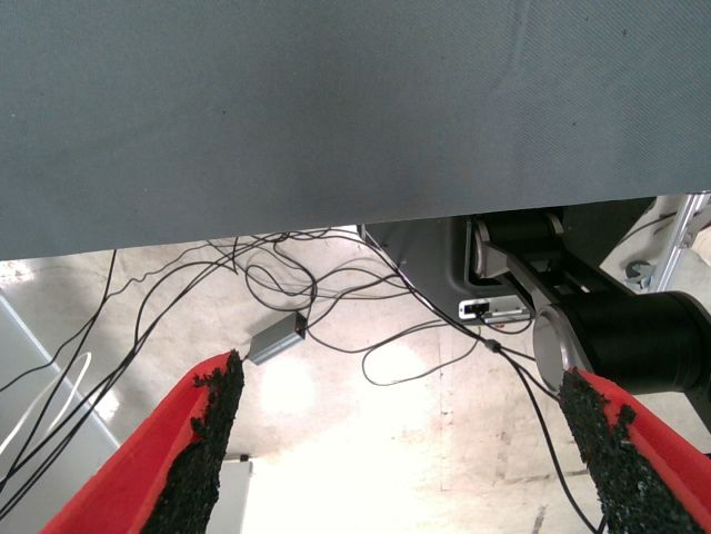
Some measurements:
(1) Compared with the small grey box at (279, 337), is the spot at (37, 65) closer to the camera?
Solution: Yes
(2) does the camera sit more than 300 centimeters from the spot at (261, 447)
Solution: No
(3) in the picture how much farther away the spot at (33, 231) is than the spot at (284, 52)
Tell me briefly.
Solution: Estimated 4.0 centimeters.
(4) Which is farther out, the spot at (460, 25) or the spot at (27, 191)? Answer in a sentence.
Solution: My answer is the spot at (27, 191).
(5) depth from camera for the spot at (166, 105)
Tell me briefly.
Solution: Depth: 18.3 centimeters.
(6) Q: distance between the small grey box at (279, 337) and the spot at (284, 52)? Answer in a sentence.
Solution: I'd say 131.7 centimeters.
